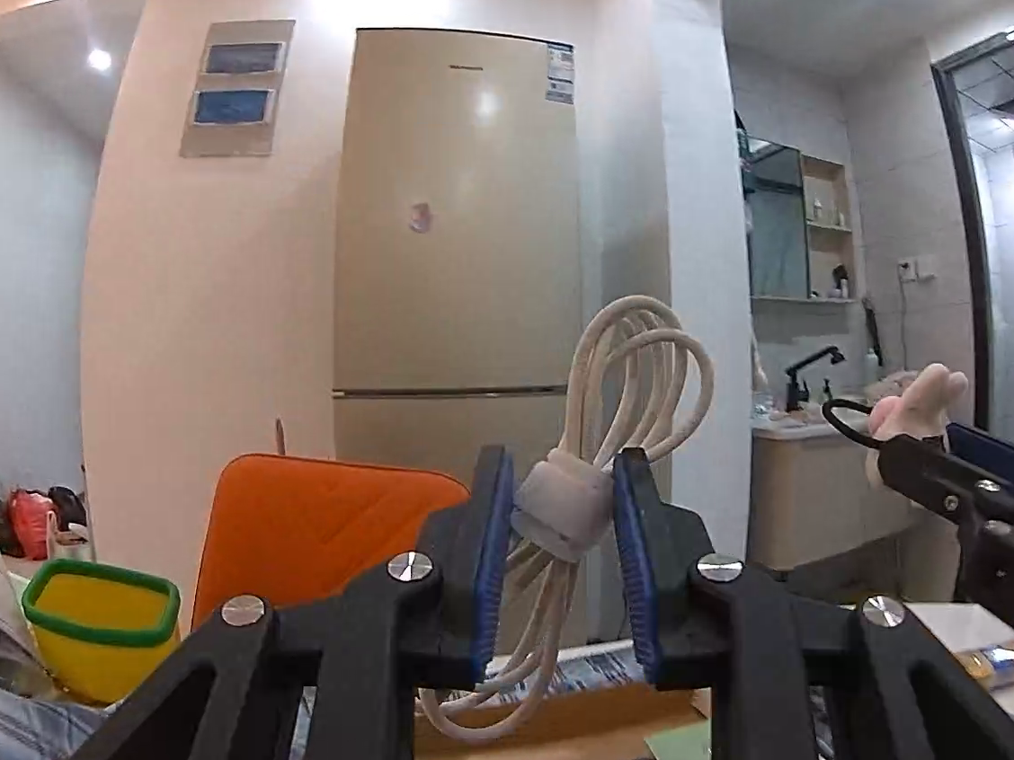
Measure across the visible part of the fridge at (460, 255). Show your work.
Physical span ≈ 51.5 cm
Edges: (336, 251), (579, 260)
Span in the image = √((579 − 336)² + (260 − 251)²) = 243 px
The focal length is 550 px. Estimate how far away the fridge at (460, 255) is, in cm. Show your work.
Distance from the camera = focal length × physical span ÷ span in the image = 550 × 51.5 ÷ 243 = 116.6 cm
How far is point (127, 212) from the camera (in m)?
1.336
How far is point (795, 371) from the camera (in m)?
1.850
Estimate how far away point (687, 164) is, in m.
1.393
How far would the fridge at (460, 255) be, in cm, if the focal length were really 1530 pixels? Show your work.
Distance from the camera = focal length × physical span ÷ span in the image = 1530 × 51.5 ÷ 243 = 324.3 cm
